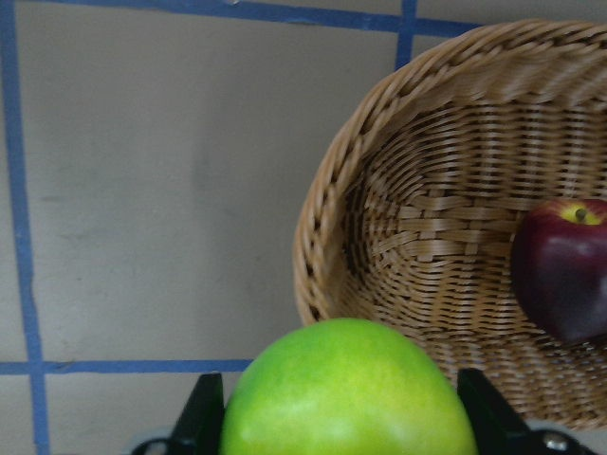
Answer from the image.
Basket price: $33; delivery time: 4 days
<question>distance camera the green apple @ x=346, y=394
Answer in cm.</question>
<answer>11.8</answer>
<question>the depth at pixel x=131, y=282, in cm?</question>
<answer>29.5</answer>
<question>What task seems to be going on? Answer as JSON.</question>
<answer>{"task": "moving a round green object into or out of a basket"}</answer>
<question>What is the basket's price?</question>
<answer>The basket's price is $33.</answer>
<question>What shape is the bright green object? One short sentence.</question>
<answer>It looks rounded, like a ball.</answer>
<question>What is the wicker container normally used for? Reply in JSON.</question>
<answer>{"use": "holding or carrying items such as fruit"}</answer>
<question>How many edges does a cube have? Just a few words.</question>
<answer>Twelve edges</answer>
